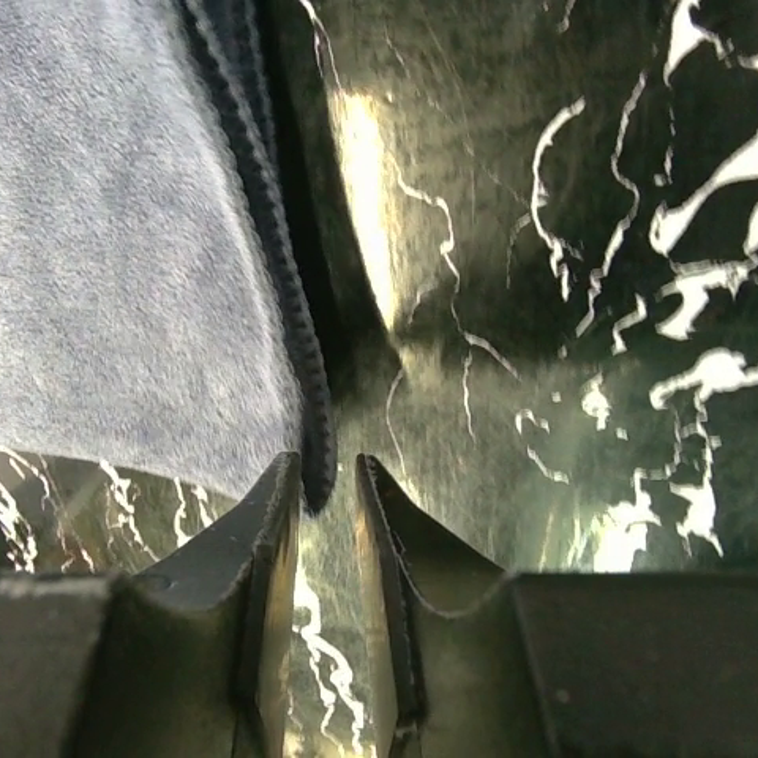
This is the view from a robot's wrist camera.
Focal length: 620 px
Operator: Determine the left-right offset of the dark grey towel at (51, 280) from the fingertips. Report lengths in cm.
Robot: About 9.0 cm to the left, I think.
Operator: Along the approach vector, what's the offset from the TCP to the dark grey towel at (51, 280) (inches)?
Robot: 3.0 in in the pointing direction.
